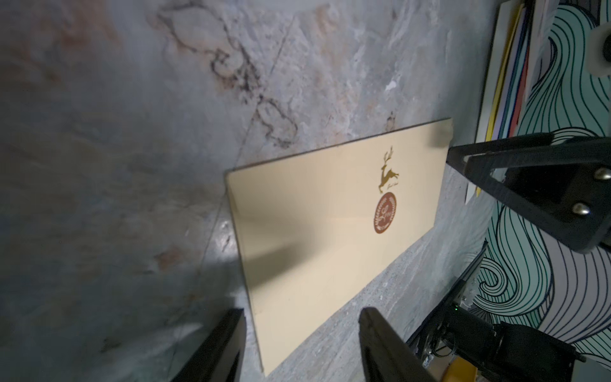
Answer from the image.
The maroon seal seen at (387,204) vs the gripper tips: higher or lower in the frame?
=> Higher.
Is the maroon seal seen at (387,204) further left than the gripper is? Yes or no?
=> No.
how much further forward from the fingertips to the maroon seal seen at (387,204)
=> Around 8.1 centimetres.
